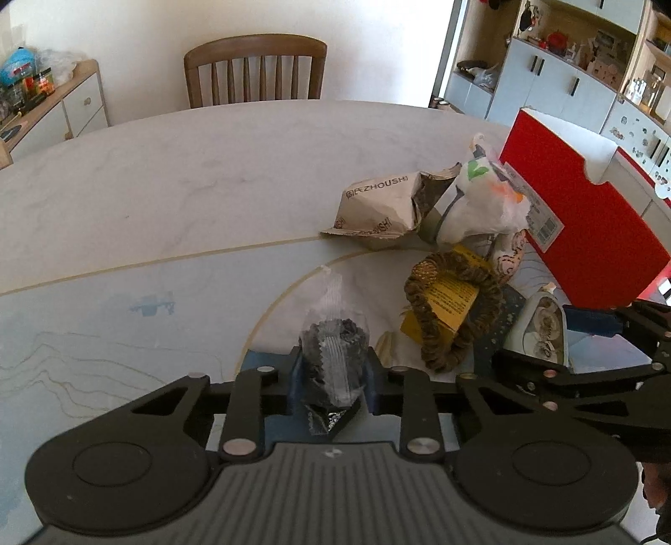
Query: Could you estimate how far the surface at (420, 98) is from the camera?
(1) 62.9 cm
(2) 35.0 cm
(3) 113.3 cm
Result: (3)
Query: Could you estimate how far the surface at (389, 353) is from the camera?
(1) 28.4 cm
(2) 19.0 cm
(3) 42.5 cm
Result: (2)
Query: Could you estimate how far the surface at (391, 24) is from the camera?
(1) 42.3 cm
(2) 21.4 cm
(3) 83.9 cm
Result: (3)
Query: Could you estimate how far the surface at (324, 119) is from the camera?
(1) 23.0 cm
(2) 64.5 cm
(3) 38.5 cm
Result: (3)
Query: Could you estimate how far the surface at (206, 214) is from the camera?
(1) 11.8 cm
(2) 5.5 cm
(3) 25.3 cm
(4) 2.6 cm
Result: (3)
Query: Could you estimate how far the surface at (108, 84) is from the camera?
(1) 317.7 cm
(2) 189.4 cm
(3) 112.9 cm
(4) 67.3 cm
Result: (4)
